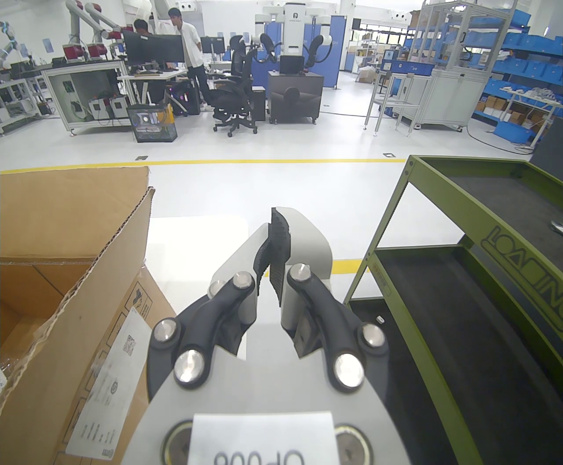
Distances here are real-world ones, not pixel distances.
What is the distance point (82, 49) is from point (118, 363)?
15.641 feet

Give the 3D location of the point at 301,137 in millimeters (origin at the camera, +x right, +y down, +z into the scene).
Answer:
(406, -1202, 2815)

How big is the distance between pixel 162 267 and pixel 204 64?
12.433ft

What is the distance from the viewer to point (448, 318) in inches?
21.50

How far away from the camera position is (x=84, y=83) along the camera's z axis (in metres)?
2.894

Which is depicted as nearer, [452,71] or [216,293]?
[216,293]

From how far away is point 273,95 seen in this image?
276.2 cm

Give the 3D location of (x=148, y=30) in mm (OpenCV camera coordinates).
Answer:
(-1850, -2985, 2984)

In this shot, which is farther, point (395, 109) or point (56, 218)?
point (395, 109)

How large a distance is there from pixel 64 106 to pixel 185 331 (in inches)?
175.39

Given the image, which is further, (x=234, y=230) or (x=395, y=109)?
(x=395, y=109)

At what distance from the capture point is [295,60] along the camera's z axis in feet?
8.507

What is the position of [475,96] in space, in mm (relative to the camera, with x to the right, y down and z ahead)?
(3384, -2146, 3087)

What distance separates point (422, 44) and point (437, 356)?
5.293 m

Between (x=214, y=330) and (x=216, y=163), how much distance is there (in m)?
2.357

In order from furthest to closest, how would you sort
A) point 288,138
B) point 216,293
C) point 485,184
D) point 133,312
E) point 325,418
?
point 288,138 > point 485,184 > point 133,312 > point 216,293 > point 325,418

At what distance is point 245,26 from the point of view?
419.1cm

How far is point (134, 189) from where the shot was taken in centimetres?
27.3

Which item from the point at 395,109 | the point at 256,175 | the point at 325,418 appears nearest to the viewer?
the point at 325,418

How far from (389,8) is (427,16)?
6.842ft

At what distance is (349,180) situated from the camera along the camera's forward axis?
79.38 inches

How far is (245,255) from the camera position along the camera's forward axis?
0.352 ft

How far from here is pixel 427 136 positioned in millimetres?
3053
